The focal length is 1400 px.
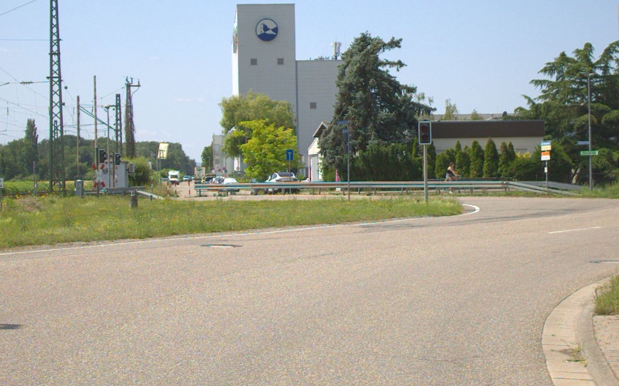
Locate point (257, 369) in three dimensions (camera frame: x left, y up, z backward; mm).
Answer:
(384, -1308, -10434)

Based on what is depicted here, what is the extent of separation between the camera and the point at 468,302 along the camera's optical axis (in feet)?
50.7

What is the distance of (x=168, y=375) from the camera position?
10129 mm

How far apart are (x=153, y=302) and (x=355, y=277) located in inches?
164

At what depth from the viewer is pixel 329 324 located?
13203mm

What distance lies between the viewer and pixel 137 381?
9843 millimetres

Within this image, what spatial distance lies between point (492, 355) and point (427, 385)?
5.78ft

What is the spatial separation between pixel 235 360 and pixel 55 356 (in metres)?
1.42

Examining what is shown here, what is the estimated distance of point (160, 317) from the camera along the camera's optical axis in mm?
13707

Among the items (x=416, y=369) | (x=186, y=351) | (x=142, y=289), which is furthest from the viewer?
(x=142, y=289)

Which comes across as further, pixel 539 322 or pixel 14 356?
pixel 539 322

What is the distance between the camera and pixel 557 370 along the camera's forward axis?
1048 cm

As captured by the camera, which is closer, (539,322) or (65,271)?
(539,322)

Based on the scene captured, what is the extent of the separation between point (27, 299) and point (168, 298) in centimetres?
154

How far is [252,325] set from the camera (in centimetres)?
1313

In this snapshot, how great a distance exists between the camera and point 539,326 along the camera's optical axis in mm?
13107

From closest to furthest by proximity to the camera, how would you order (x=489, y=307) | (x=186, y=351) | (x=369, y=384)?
(x=369, y=384) < (x=186, y=351) < (x=489, y=307)

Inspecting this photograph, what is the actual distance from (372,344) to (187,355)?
1.69 metres

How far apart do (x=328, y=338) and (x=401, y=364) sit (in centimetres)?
164

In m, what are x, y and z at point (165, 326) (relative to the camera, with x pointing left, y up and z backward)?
(1.33, -1.24, -12.98)

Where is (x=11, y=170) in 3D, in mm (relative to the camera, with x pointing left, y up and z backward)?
(11849, 881, -55669)

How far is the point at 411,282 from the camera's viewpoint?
18022 millimetres

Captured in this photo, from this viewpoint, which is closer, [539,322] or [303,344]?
[303,344]
